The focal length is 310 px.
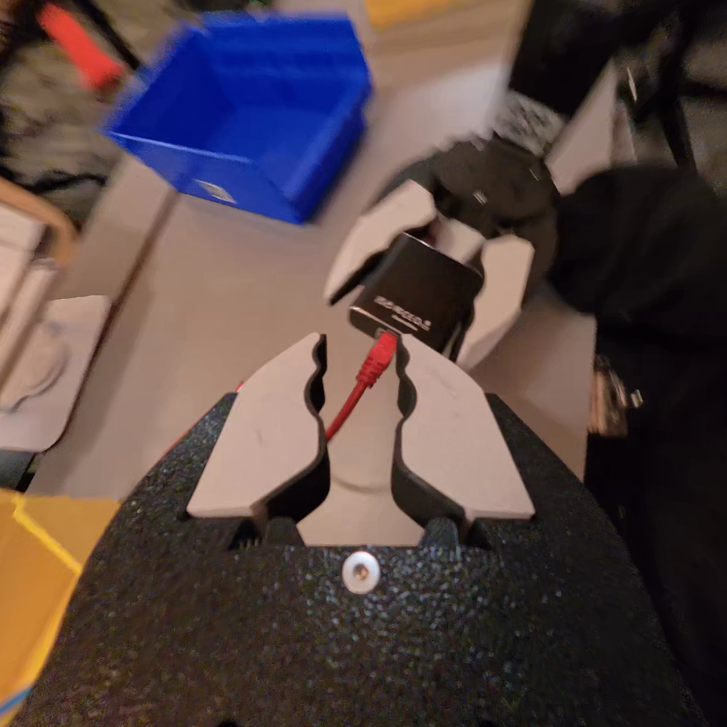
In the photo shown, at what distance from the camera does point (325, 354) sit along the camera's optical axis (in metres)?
0.12

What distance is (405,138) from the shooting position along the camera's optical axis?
1.311ft

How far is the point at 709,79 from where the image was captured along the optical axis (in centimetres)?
98.4

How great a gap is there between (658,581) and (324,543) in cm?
25.0

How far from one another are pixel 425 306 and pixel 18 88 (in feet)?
16.30

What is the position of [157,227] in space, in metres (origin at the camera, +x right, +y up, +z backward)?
(-0.324, 0.214, -0.479)

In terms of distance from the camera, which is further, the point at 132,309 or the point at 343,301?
the point at 132,309

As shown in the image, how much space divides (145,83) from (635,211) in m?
0.60

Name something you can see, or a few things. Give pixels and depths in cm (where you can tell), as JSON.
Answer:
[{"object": "red ethernet cord", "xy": [354, 397]}, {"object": "blue bin", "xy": [251, 118], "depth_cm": 50.0}, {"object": "white table", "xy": [220, 275], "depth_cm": 41.1}]

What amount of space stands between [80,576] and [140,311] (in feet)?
1.55

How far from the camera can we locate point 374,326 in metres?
0.15

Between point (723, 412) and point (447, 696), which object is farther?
point (723, 412)

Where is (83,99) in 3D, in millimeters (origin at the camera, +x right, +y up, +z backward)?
(-2240, 2107, -2437)

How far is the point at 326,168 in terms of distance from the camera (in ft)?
1.24

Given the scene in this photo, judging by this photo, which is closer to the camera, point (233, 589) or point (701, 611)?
point (233, 589)

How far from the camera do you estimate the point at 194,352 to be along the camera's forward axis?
380 millimetres

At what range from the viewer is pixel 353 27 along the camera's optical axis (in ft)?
1.12

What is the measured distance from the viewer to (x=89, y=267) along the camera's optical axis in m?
0.49
